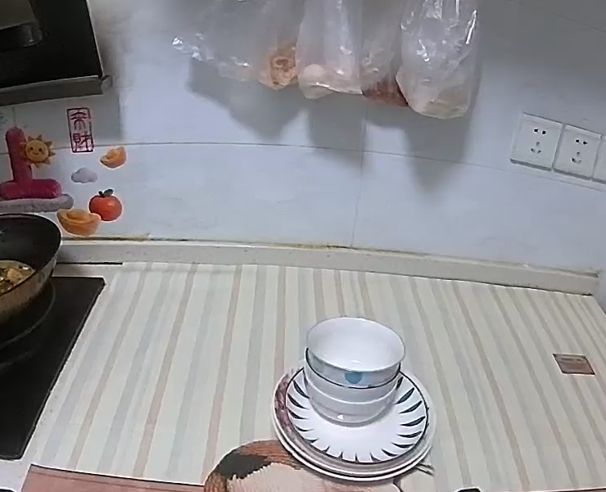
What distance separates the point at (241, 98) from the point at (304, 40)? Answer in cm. 16.9
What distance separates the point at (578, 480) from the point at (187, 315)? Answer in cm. 66.9
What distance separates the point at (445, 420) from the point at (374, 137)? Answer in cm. 47.2
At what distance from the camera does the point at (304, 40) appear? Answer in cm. 69.5
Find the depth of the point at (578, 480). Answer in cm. 58.9
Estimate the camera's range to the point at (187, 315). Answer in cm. 81.8
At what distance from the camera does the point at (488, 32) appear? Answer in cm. 75.6
